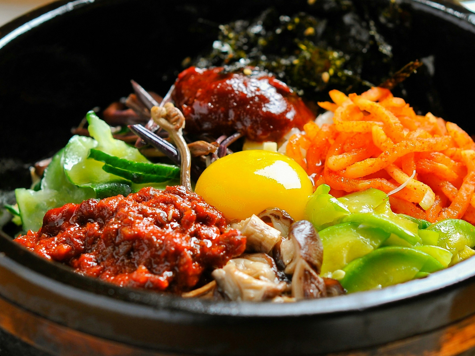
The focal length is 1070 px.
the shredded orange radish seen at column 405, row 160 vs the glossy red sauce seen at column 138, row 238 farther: shredded orange radish
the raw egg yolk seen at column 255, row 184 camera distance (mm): 298
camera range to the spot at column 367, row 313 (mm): 228
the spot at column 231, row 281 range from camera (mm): 260
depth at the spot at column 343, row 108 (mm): 323
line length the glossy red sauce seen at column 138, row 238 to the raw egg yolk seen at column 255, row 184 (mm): 45
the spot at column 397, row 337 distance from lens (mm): 232
